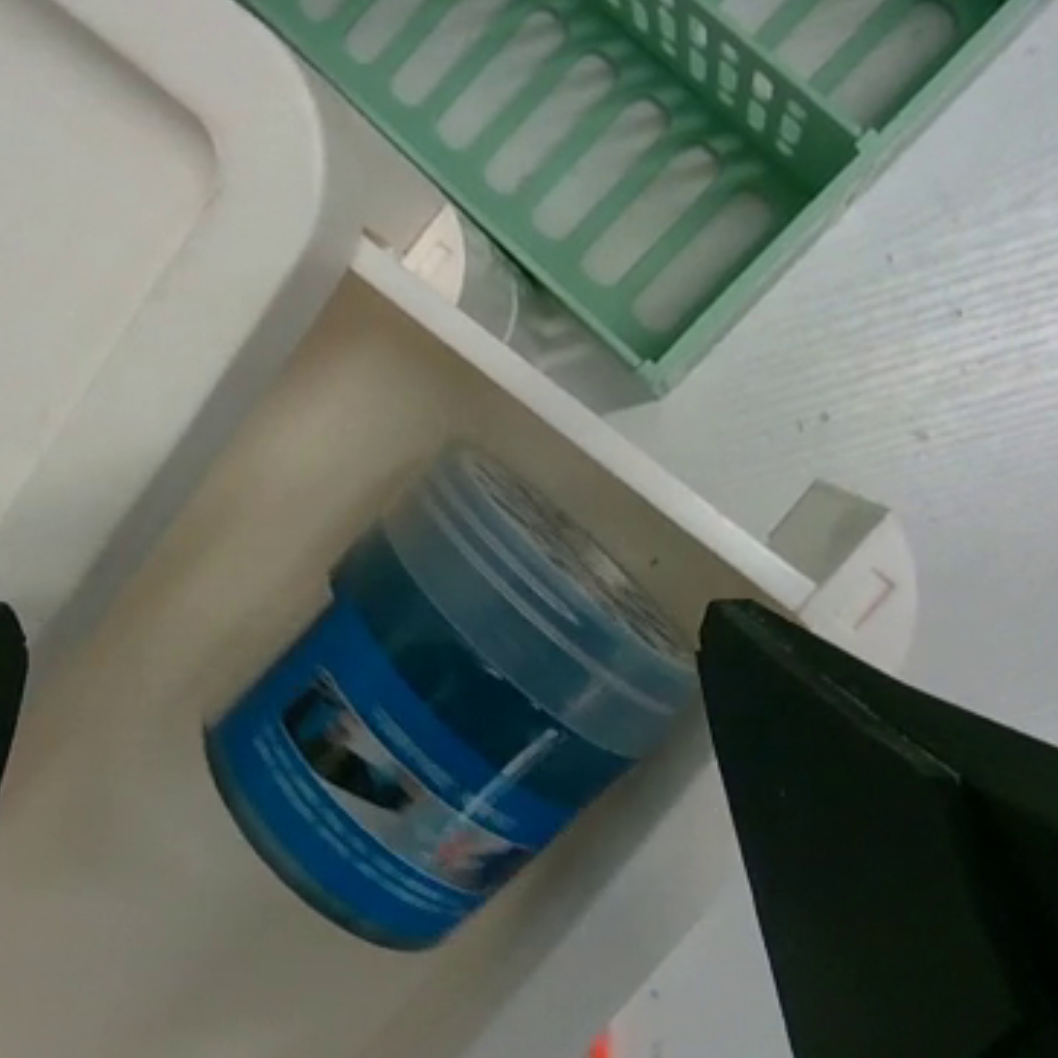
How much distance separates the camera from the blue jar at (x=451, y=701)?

18.0 centimeters, roughly.

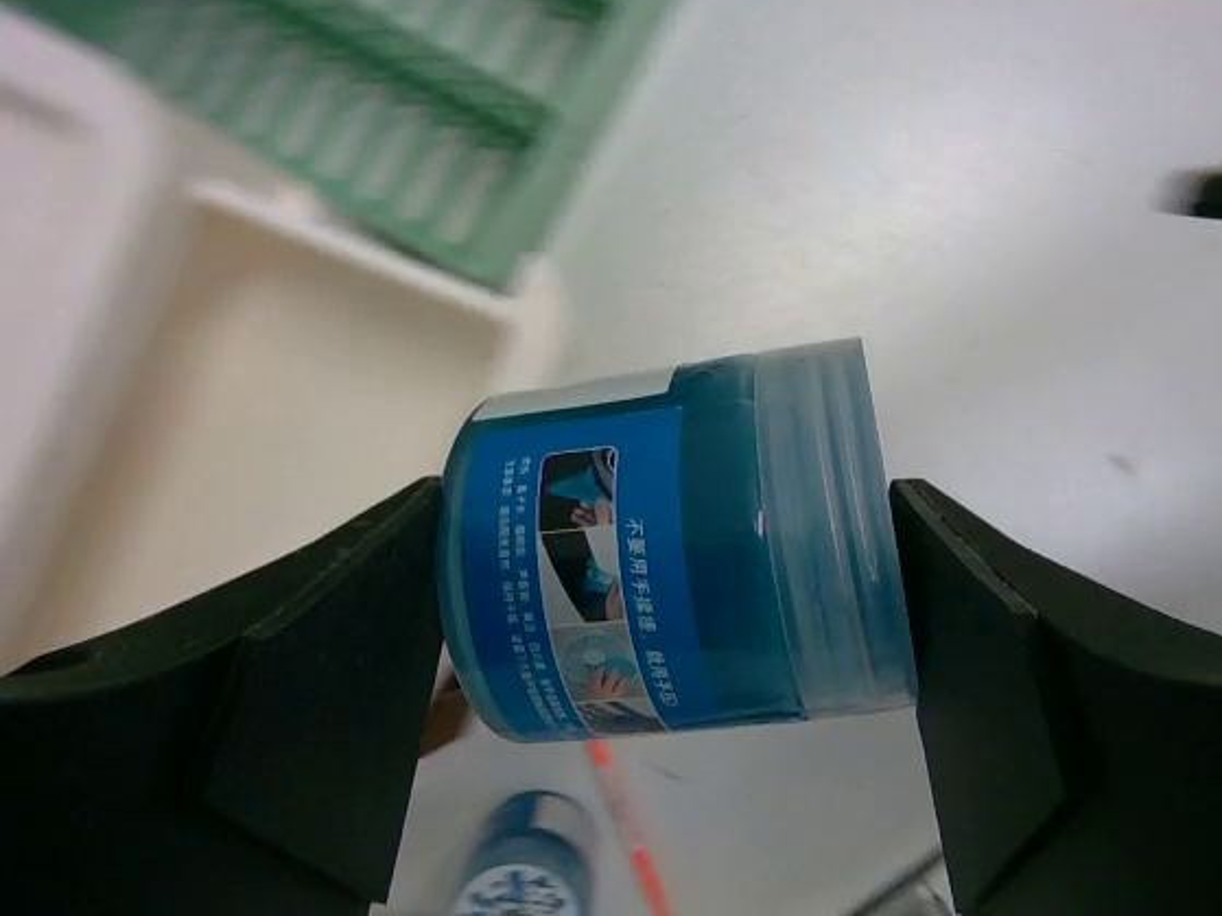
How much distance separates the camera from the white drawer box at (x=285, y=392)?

27.9 centimeters, roughly.

